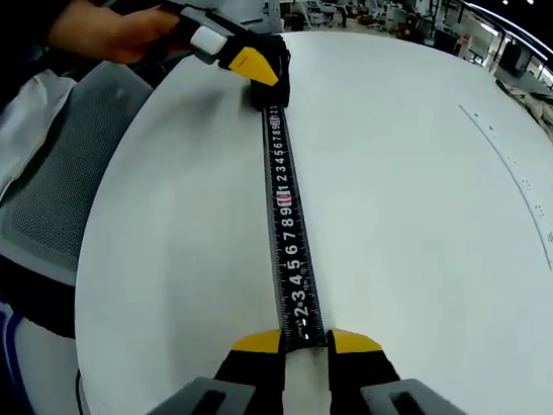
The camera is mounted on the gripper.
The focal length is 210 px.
Question: Planning a pinch grasp on the tape measure: how wide is it? Tell me briefly.
Answer: 0.9 inches or so.

Question: From where this photo was taken, how far away is the tape measure? Tell me briefly.
Answer: About 4.4 inches.

